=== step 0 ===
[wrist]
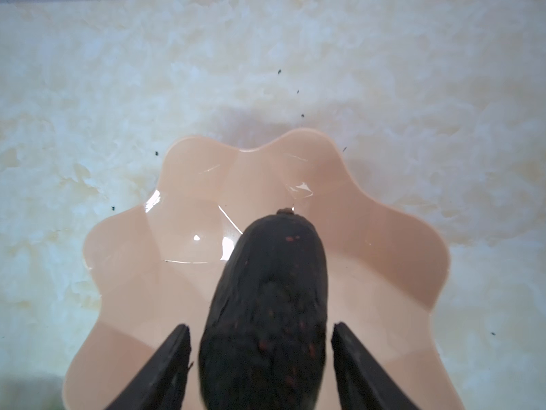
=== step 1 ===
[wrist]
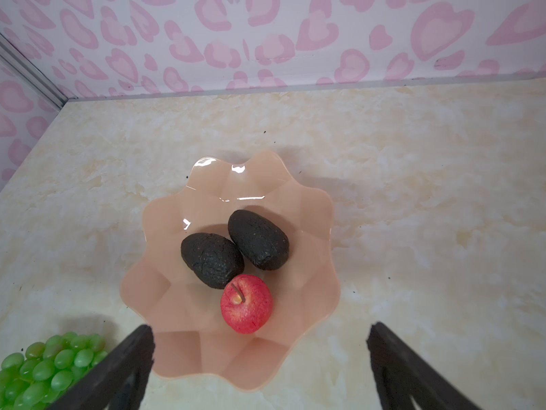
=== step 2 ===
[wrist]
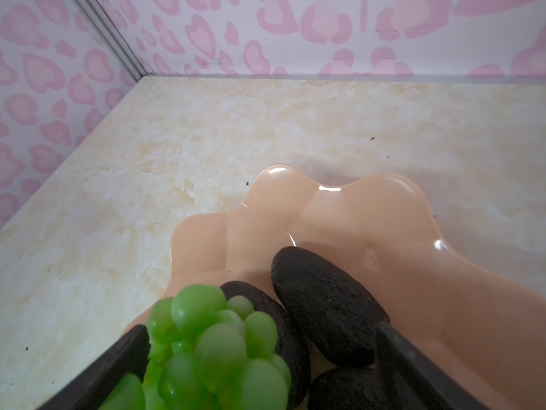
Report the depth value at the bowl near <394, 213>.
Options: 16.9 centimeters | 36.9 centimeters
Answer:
16.9 centimeters
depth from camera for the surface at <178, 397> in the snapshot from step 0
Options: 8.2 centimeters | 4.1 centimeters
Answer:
8.2 centimeters
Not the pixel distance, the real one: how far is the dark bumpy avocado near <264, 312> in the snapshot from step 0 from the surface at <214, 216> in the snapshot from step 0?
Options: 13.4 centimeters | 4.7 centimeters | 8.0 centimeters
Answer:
13.4 centimeters
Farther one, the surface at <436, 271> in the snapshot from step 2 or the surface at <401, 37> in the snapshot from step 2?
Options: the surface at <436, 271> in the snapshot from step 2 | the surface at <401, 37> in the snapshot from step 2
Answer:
the surface at <401, 37> in the snapshot from step 2
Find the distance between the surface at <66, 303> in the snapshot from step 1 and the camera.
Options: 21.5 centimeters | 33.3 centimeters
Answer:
33.3 centimeters
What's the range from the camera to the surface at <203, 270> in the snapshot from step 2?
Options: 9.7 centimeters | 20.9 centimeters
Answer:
20.9 centimeters
